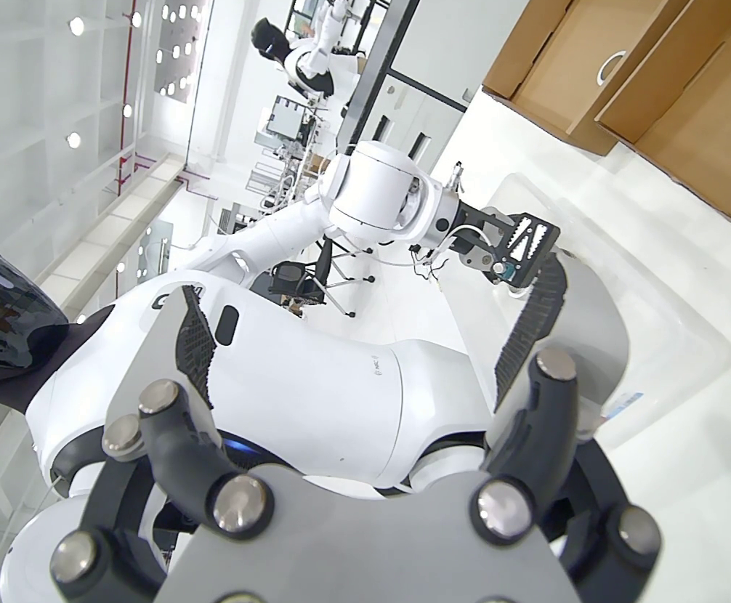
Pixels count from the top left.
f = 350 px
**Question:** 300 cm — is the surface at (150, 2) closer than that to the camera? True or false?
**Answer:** False

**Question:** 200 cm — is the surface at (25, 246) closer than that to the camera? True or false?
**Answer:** False

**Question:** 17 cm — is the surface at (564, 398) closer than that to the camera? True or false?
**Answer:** True

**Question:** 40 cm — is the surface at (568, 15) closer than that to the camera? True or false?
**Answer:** False

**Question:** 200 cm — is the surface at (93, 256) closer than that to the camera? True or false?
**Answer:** False

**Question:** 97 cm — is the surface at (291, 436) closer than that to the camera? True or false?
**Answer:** True

